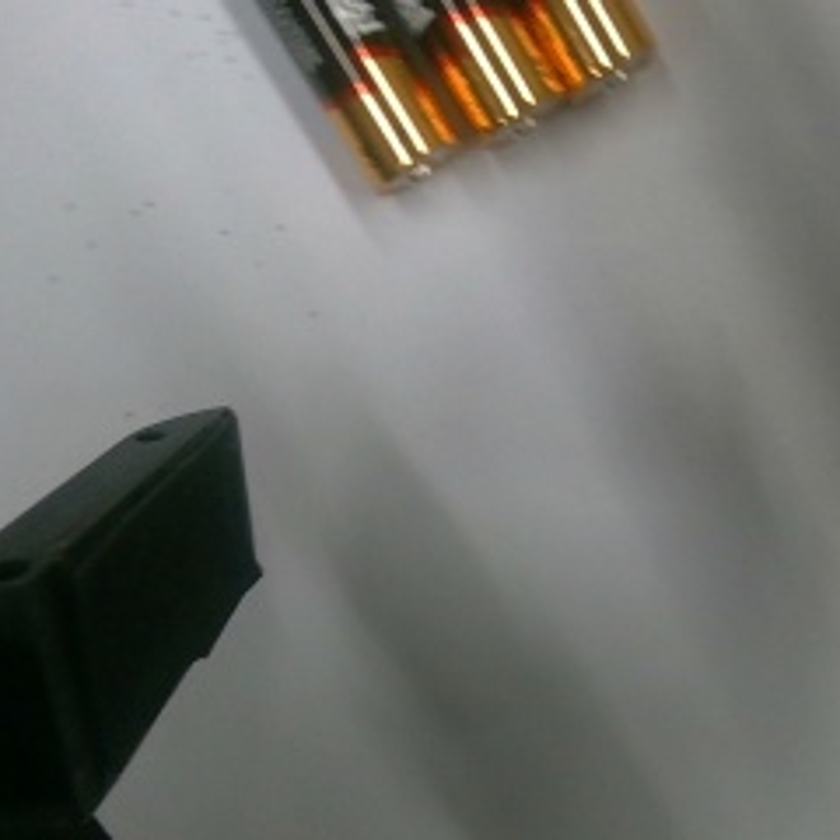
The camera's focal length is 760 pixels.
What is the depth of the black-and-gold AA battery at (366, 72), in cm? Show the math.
Real size: about 1.3 cm
Endpoints: (324, 100), (404, 49)
Size in pixels = sqrt((404 - 324)^2 + (100 - 49)^2) = 95 px
Distance from the camera = focal length * real size / size in pixels = 760 * 1.3 / 95 = 10.4 cm
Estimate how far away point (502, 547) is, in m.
0.121
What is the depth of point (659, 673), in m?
0.125
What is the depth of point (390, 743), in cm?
12.4
